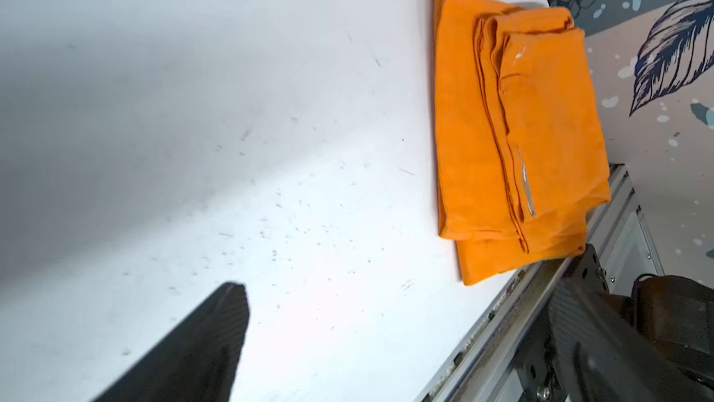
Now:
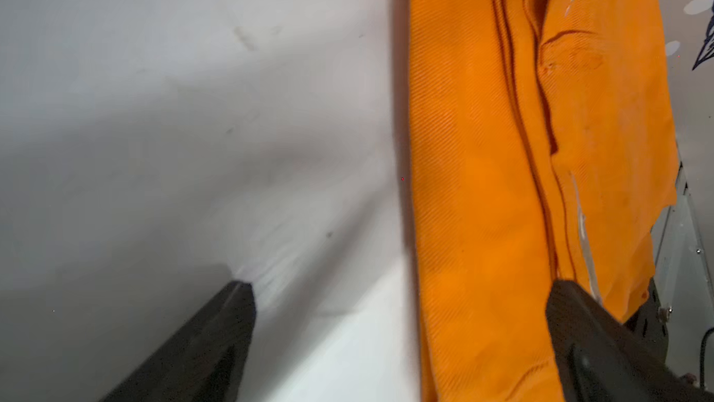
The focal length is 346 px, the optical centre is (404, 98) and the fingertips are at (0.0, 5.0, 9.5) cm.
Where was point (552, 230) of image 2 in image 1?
[506, 170]
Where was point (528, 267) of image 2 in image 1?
[493, 185]
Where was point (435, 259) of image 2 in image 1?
[445, 161]
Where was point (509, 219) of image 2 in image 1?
[482, 157]
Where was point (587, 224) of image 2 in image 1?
[528, 174]
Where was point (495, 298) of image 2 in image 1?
[474, 189]
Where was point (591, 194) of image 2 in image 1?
[531, 160]
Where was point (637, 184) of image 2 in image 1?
[567, 168]
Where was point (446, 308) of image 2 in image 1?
[450, 182]
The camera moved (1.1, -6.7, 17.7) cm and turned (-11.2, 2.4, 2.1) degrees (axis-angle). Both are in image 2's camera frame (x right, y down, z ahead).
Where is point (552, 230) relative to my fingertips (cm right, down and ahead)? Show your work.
Same point in image 1: (506, 170)
Lens distortion: small
Corrected for the turn = (506, 170) rotated by (11.2, -2.4, -2.1) degrees = (490, 98)
Disparity in y = 98 - 230 = -132 px
Pixels from centre = 98 - 98 = 0 px
Depth = (focal length * move down - pixels from centre * move ahead) / disparity = (346 * (-6.7) - 0 * 17.7) / (-132) = (-2318.2 - 0) / (-132) = -2318.2 / (-132) = 17.6 cm
Right of the camera ~ 7.6 cm
Down from the camera ~ 6.3 cm
From the fingertips = (right, down, depth) - fingertips = (7.6, 6.3, 17.6) - (0.0, 5.0, 9.5) = (7.6, 1.3, 8.1) cm
Would closing now pinch that exact spot? no
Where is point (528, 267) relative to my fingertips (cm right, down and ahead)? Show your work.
Same point in image 1: (493, 185)
Lens distortion: small
Corrected for the turn = (493, 185) rotated by (11.2, -2.4, -2.1) degrees = (477, 112)
Disparity in y = 112 - 267 = -155 px
Pixels from centre = 112 - 98 = 14 px
Depth = (focal length * move down - pixels from centre * move ahead) / disparity = (346 * (-6.7) - 14 * 17.7) / (-155) = (-2318.2 - 247.8) / (-155) = -2566 / (-155) = 16.6 cm
Right of the camera ~ 6.0 cm
Down from the camera ~ 7.6 cm
From the fingertips = (right, down, depth) - fingertips = (6.0, 7.6, 16.6) - (0.0, 5.0, 9.5) = (6.0, 2.6, 7.1) cm
Would closing now pinch that exact spot? no
